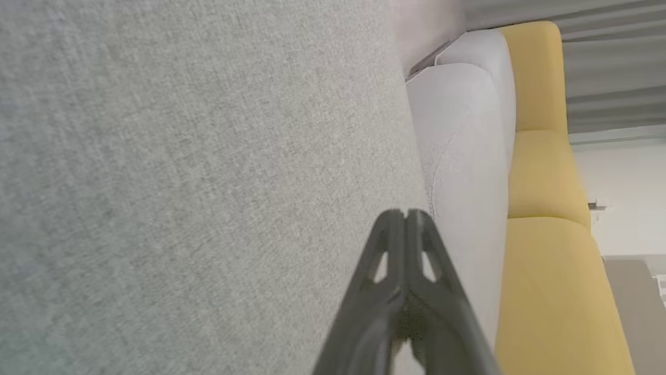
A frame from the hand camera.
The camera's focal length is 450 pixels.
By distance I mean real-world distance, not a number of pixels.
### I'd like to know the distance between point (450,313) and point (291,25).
Straight line: 17.0 cm.

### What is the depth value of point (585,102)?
Looks like 330.1 cm.

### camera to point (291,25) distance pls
I'd estimate 21.0 cm.

